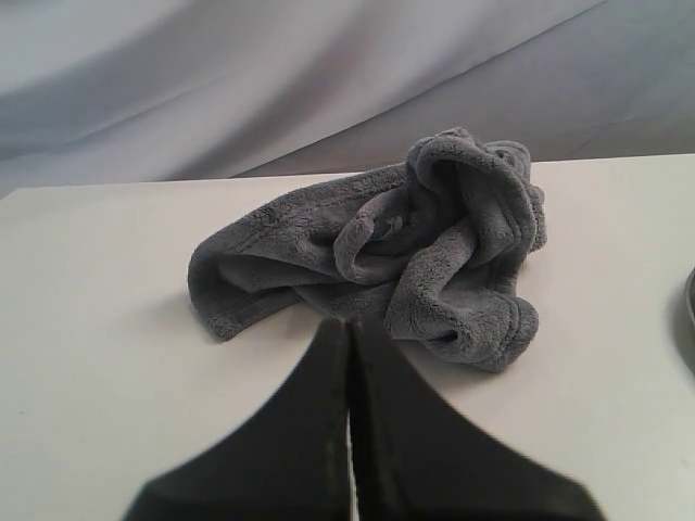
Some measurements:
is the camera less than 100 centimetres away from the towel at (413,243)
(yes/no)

Yes.

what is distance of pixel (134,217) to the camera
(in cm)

64.3 centimetres.

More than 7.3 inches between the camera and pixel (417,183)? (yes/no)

Yes.

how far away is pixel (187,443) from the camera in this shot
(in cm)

34.6 centimetres.

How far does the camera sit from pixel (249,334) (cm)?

43.5 centimetres.

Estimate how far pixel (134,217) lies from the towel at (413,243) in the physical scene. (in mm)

368 millimetres.

